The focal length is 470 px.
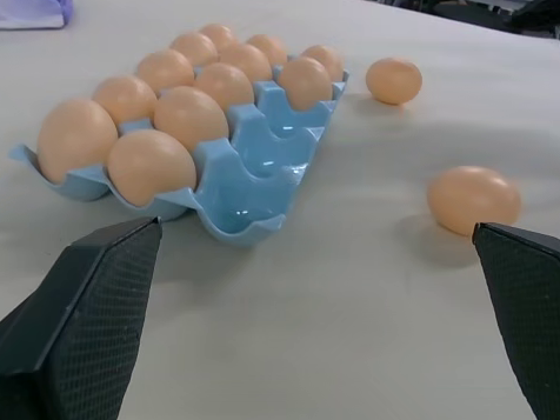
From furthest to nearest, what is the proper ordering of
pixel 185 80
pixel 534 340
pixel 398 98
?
pixel 398 98
pixel 185 80
pixel 534 340

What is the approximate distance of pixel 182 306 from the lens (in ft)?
0.644

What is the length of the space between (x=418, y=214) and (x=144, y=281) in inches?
8.11

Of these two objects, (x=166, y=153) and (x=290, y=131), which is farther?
(x=290, y=131)

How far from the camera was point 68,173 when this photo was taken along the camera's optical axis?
20.5 centimetres

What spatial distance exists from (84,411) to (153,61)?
9.85 inches

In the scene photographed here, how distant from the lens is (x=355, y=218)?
26.0 cm

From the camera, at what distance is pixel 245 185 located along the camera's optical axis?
0.221m

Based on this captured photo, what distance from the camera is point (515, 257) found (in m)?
0.086

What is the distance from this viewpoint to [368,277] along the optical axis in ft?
0.723

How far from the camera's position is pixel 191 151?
0.741 feet

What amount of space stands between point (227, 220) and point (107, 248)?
0.143 meters

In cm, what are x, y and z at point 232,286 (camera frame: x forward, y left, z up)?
(20.9, 2.1, -3.4)

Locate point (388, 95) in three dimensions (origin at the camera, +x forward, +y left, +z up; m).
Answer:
(0.383, -0.089, 0.094)

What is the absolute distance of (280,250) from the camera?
0.763 feet

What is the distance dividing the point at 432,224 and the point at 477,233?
16.4 cm

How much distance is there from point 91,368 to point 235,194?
0.515 ft

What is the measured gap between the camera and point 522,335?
82mm

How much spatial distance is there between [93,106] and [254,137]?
3.20 inches

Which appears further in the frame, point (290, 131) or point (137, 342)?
point (290, 131)

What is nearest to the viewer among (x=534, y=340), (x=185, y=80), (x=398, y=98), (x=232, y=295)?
(x=534, y=340)

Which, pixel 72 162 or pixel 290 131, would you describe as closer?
pixel 72 162

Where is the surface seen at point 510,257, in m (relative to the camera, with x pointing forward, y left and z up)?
(0.088, -0.044, -0.009)
